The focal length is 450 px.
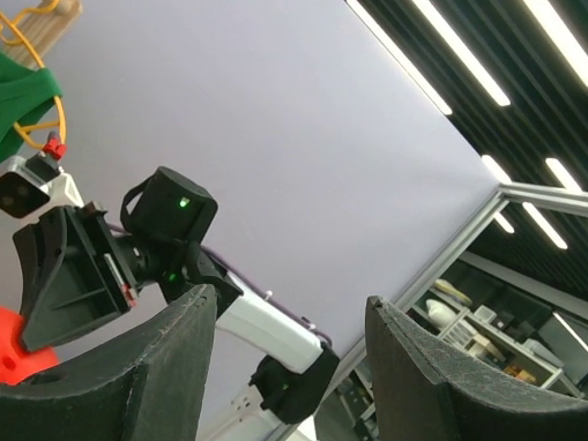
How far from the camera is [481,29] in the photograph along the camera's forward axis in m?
2.67

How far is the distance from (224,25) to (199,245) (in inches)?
20.15

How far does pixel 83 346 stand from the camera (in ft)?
2.82

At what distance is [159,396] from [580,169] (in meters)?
3.51

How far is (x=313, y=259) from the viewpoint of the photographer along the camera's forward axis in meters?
0.94

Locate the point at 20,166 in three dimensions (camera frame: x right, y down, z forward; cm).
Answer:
(-22.2, -4.4, 36.3)

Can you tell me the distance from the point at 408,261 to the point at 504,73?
2.33 metres

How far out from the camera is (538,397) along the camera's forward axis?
0.06 meters

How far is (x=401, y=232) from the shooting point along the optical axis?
965mm

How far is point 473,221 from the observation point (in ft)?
3.25

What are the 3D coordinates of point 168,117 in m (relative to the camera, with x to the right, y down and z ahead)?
(-0.230, -0.188, 0.829)

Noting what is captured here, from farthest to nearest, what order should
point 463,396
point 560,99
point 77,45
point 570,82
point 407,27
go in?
point 407,27 → point 560,99 → point 570,82 → point 77,45 → point 463,396

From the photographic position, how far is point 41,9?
24.80 inches

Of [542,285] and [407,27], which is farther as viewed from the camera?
[542,285]

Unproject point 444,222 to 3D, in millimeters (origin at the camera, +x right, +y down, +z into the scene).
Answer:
(326, 4, 981)

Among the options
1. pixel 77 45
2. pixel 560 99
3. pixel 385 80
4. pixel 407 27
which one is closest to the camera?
pixel 77 45

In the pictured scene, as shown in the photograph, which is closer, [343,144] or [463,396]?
[463,396]

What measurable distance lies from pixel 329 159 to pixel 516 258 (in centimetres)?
491.5

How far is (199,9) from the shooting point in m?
0.81

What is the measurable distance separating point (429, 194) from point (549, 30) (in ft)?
5.81

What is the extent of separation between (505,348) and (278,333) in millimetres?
4487

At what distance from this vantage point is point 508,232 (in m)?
4.75

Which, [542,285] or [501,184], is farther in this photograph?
[542,285]
